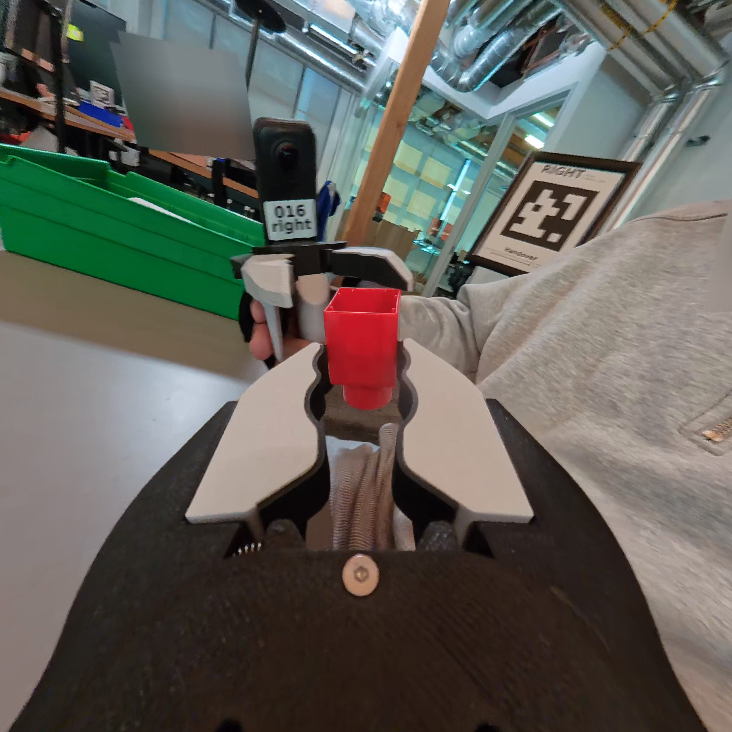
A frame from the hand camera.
Out of the green bin at (99,222) and the framed marker board at (550,210), the one further from the camera is the framed marker board.
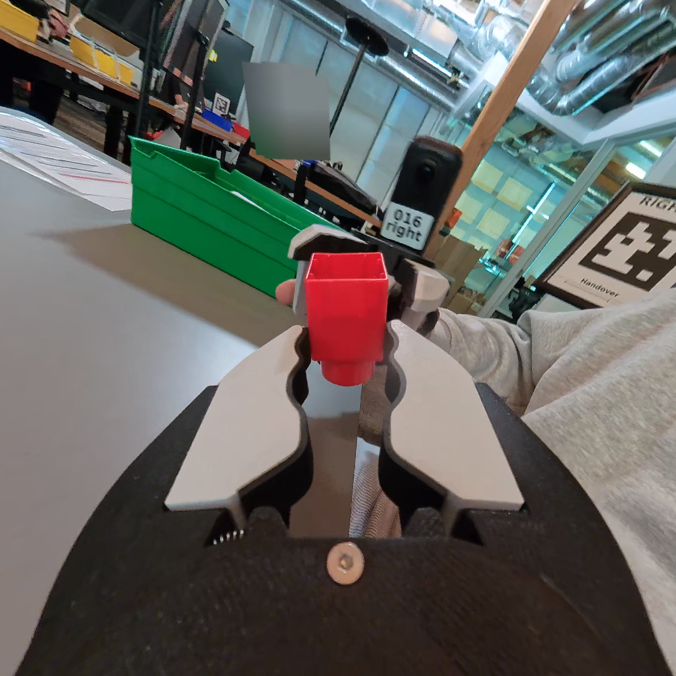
Out of the red cup at (345,319) and the framed marker sign at (641,246), the one further from the camera is the framed marker sign.
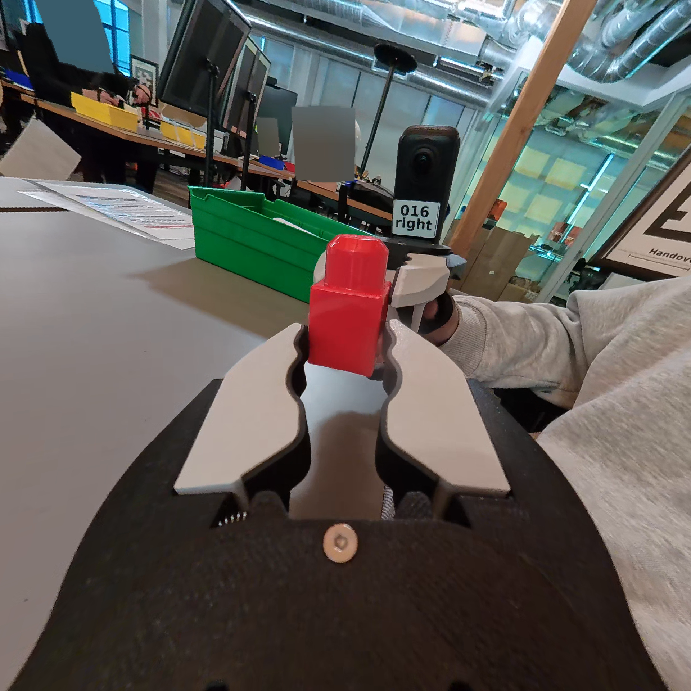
Out of the grey worktop at (93,317) and the red toy block at (346,321), the one further from the camera is the grey worktop.
